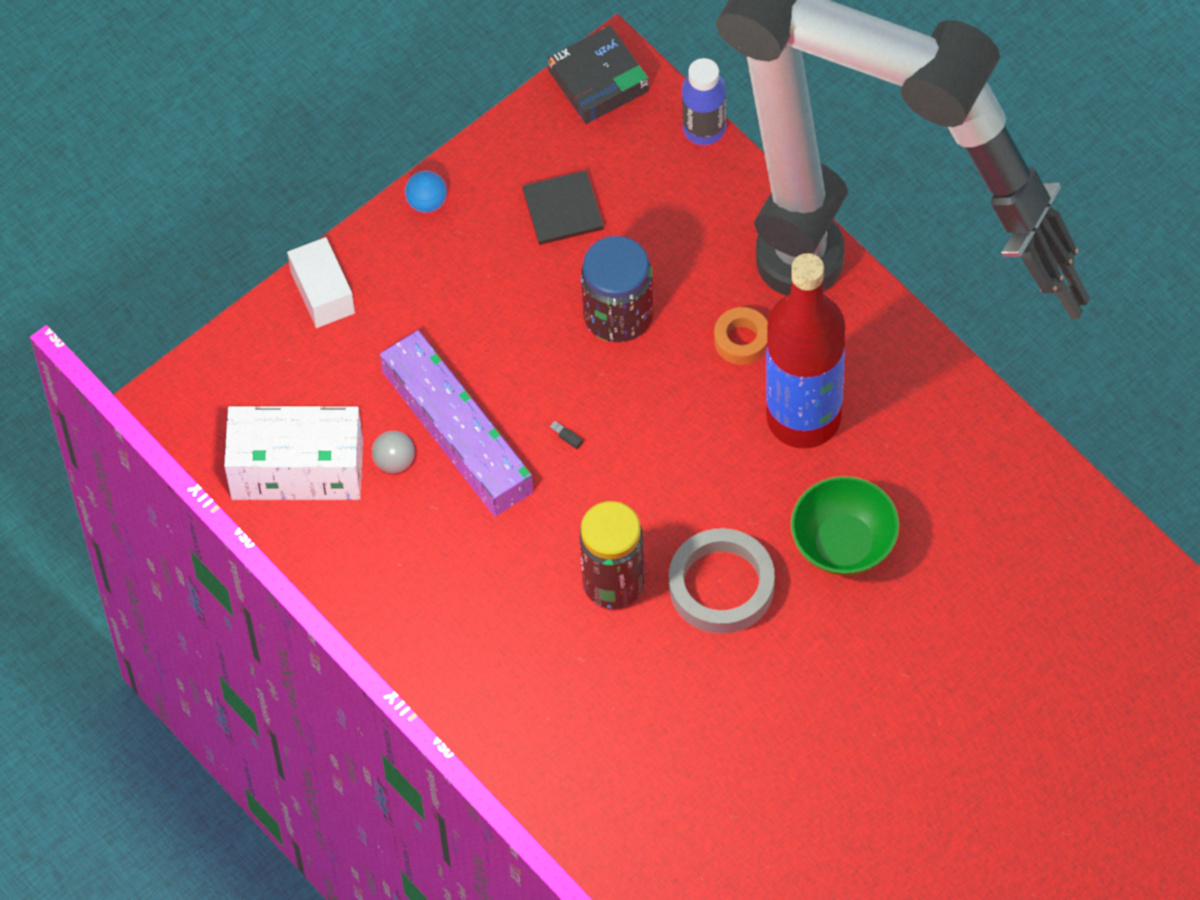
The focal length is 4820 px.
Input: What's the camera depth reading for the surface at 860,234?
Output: Roughly 5.64 m.
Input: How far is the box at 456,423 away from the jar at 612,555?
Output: It comes to 0.26 m.
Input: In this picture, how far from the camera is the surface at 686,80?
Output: Roughly 4.93 m.
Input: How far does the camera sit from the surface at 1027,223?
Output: Roughly 4.63 m.
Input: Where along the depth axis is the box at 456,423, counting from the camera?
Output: It's 4.81 m away.
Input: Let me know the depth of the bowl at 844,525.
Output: The bowl at 844,525 sits about 4.79 m away.
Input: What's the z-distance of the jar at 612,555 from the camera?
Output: About 4.65 m.
